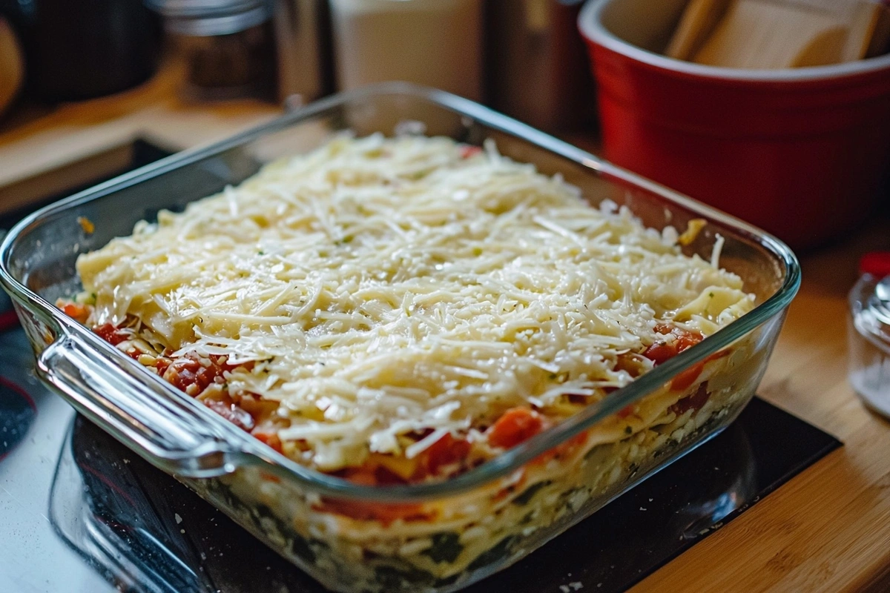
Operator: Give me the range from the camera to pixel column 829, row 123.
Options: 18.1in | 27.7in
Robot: 27.7in
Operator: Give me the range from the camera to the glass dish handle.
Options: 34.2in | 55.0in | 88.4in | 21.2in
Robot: 21.2in
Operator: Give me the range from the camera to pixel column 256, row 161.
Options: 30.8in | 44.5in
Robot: 30.8in
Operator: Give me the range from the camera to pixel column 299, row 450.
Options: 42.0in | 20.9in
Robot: 20.9in
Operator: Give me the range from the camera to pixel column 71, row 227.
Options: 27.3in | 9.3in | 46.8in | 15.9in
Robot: 27.3in
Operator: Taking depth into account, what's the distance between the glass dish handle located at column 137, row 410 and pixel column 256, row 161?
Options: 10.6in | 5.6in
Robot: 10.6in
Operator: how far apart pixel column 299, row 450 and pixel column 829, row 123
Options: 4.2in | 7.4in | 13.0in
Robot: 13.0in
